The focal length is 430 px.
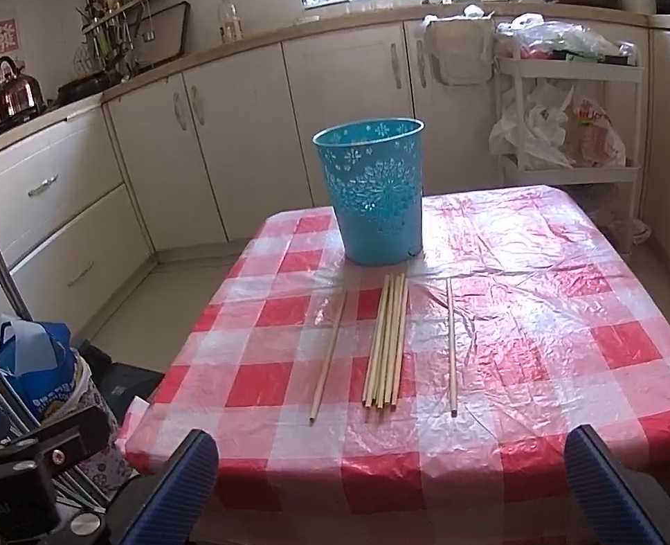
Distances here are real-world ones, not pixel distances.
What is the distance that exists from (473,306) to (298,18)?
1648 millimetres

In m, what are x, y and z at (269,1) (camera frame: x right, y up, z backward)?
(-0.318, 1.170, -1.562)

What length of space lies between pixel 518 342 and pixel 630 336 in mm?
110

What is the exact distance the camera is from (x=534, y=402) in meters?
0.288

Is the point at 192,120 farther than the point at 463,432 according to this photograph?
Yes

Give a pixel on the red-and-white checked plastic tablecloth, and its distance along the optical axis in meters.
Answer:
(562, 350), 0.328 meters

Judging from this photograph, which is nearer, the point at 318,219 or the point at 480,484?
the point at 480,484

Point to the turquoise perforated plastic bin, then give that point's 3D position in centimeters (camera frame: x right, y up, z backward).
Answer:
[378, 191], at (4.8, 9.1, -47.1)

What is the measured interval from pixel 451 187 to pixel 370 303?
0.955m

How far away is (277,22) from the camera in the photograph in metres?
1.603

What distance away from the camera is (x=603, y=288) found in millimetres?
390

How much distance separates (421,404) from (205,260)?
4.931 ft

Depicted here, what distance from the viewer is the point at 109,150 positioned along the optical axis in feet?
4.787

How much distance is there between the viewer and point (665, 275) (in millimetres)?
956

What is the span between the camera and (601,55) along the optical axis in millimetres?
766

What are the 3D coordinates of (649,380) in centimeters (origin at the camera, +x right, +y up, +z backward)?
(25.3, -8.3, -26.9)

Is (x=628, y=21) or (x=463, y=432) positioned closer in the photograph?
(x=463, y=432)

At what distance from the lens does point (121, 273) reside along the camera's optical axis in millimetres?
1534

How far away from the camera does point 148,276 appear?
169.2 cm
